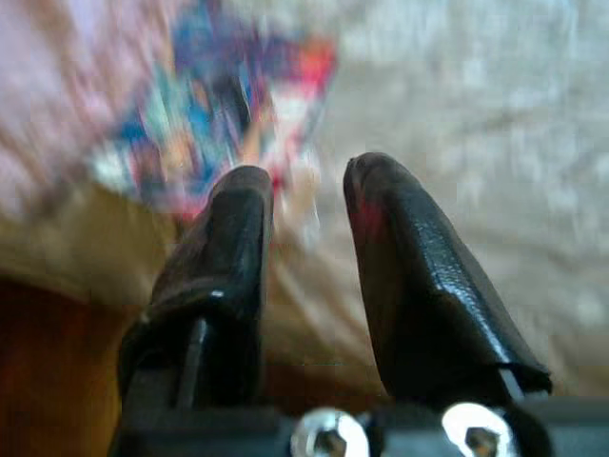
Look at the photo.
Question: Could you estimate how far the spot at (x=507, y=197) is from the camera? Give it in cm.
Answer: 35.7

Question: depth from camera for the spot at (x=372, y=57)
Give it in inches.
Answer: 15.9

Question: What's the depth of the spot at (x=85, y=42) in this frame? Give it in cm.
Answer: 36.1

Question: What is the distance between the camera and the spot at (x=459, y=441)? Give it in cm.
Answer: 5.4

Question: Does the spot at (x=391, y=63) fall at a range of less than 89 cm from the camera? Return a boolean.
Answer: true

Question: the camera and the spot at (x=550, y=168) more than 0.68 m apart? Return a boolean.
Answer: false

